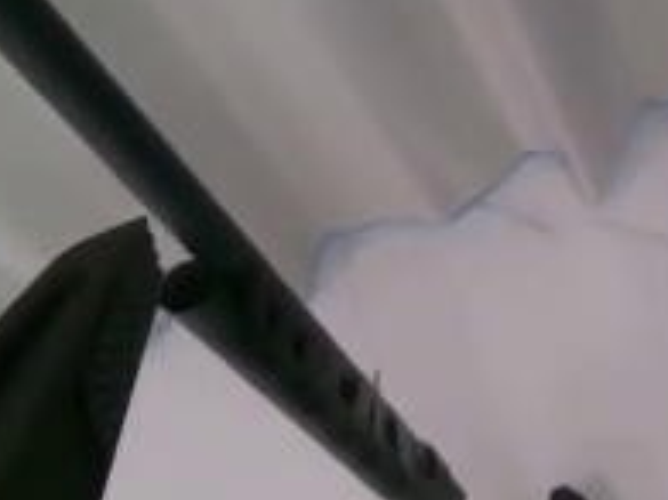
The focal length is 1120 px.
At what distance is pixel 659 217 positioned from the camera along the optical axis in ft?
4.154

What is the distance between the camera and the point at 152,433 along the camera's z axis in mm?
1395

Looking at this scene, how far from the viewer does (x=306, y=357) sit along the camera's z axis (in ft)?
1.575

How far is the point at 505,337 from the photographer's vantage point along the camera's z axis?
1.269 m

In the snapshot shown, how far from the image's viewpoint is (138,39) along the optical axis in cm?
113.0

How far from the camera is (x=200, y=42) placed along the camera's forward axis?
1165 millimetres

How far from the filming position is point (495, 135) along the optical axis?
1312mm

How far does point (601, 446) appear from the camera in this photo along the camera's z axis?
1.145 metres

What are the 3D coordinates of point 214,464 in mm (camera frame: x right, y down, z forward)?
(-133, 254, 1341)

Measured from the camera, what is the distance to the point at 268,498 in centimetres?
128.6
